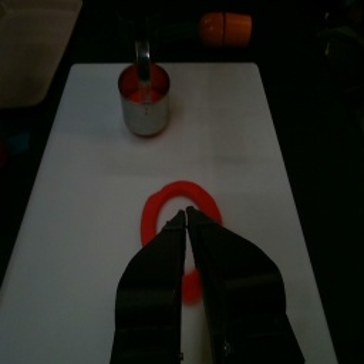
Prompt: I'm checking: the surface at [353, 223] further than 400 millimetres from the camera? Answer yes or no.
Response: no

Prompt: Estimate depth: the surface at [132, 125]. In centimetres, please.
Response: 25.2 centimetres

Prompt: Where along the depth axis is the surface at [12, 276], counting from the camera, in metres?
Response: 0.194 metres

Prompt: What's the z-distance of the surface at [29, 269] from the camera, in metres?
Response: 0.197 metres

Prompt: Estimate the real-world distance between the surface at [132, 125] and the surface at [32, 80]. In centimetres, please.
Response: 17.4 centimetres

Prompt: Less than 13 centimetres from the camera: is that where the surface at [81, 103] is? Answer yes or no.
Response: no

